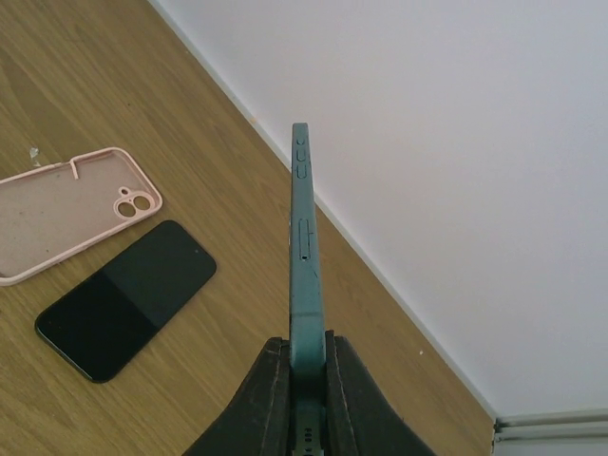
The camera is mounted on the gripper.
Is the spot at (377, 316) less than 300 mm from the camera? Answer yes or no.
=> No.
Which would the camera see as farther away: the spot at (78, 263) or the spot at (545, 174)?
=> The spot at (545, 174).
Depth estimate for the spot at (573, 399), please. Roughly is fine.
=> 531 mm.
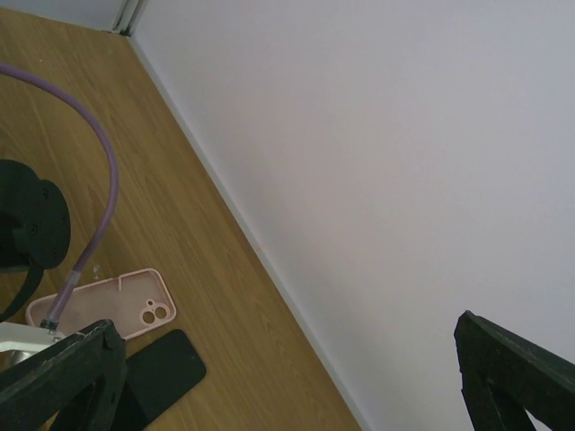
Is the spot at (409, 230) less than 200 mm from the camera? Answer yes or no.
=> No.
Which would the camera see as farther away: the spot at (298, 261) or the spot at (160, 288)?
=> The spot at (298, 261).
Depth estimate for the spot at (328, 219), please. Roughly is fine.
=> 562 mm.
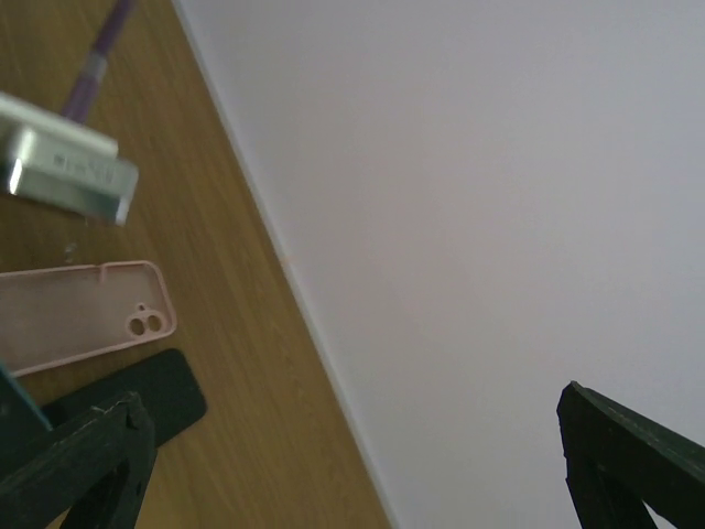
Is the spot at (26, 299) less than 600 mm from the camera? Answer yes or no.
=> Yes.
Which would the camera see as farther away: the spot at (573, 434) or the spot at (422, 53)?
=> The spot at (422, 53).
Depth estimate for the spot at (327, 181), please. Roughly is fine.
=> 567 mm.
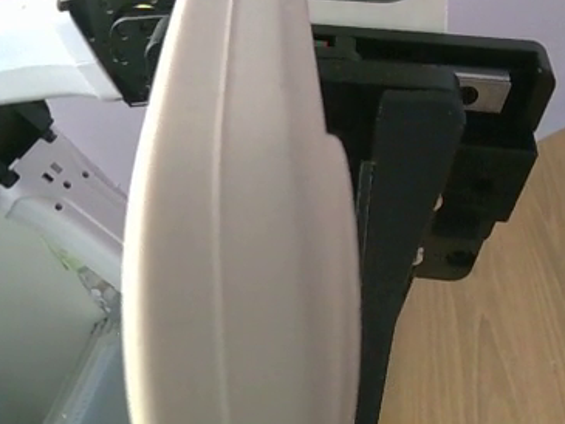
Is the spot at (2, 169) less than 800 mm from the camera? Answer yes or no.
=> Yes.
Which would the camera see as farther away: the spot at (171, 410) or the spot at (503, 129)?
=> The spot at (503, 129).
Depth estimate for the spot at (31, 310), please. Roughly is fine.
=> 1040 mm.
